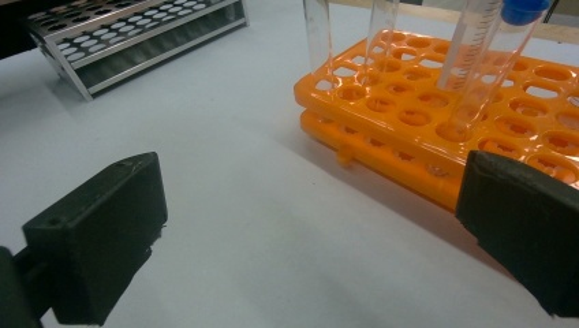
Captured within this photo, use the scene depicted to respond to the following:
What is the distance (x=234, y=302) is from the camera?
0.157m

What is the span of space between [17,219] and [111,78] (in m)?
0.182

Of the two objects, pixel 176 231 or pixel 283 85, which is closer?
pixel 176 231

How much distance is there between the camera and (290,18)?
1.449 ft

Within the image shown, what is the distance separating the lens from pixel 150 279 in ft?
0.564

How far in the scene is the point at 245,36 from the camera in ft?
1.355

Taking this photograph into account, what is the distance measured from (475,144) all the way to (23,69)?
0.555 meters

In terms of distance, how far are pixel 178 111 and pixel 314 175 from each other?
0.165 m

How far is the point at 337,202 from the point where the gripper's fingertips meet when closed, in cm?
8.9

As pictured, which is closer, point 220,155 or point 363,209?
point 363,209

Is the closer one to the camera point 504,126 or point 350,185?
point 504,126

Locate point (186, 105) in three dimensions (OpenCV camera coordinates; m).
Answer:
(-0.104, -0.059, 0.302)

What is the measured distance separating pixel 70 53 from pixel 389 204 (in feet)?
1.170

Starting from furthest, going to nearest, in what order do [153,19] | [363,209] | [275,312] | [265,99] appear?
[153,19] → [265,99] → [363,209] → [275,312]

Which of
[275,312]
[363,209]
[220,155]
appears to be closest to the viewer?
[275,312]

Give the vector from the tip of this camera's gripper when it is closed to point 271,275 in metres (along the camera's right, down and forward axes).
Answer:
(-0.019, 0.056, 0.054)

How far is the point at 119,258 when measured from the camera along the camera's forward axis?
0.066 m

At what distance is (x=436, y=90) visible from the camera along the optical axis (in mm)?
188

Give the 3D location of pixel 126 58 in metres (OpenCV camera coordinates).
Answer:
(-0.193, -0.125, 0.350)

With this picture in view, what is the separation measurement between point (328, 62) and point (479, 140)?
0.102 metres

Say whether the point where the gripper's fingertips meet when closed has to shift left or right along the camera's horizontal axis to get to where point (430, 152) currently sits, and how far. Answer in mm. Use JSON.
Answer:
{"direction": "right", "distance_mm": 66}

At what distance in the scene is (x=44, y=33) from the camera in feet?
0.950

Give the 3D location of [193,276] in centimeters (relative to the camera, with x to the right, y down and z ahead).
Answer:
(-5.5, 6.5, 17.0)

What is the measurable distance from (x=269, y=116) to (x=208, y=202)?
0.103m

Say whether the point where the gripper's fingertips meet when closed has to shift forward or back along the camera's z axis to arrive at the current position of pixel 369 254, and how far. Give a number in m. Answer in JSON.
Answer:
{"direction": "forward", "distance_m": 0.056}

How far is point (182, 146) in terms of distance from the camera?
0.257 meters

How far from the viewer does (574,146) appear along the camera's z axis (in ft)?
0.479
